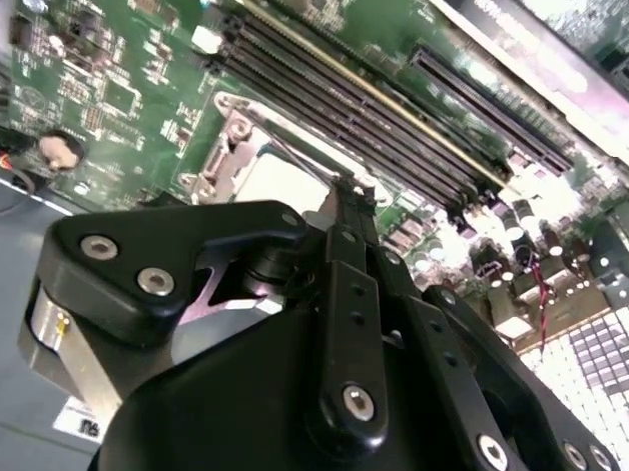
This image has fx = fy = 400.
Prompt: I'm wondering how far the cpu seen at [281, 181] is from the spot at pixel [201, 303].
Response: 4.7in

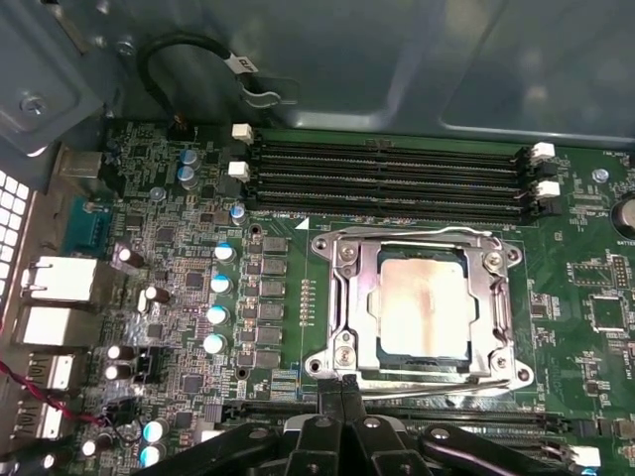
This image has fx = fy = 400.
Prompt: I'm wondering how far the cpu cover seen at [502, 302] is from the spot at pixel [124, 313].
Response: 6.8in

